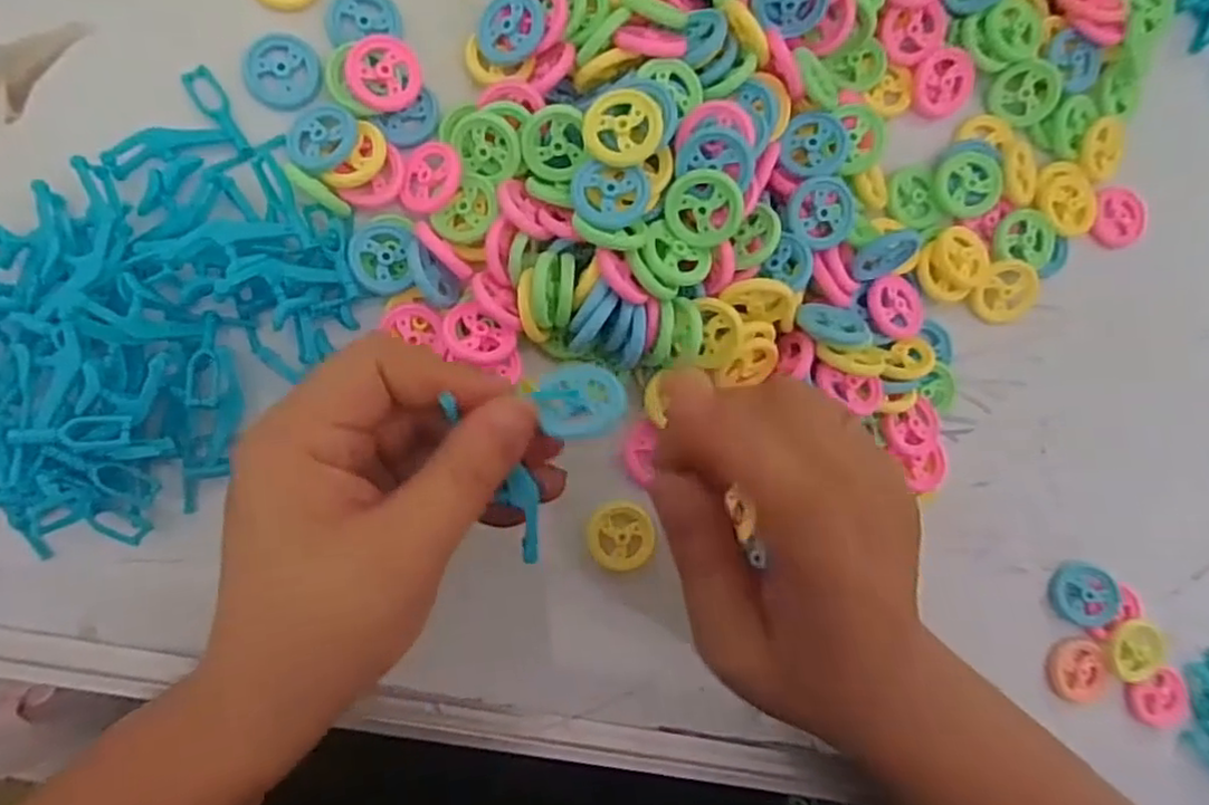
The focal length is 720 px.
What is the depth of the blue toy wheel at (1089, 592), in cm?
34.5
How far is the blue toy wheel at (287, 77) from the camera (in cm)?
29.2
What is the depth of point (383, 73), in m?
0.29
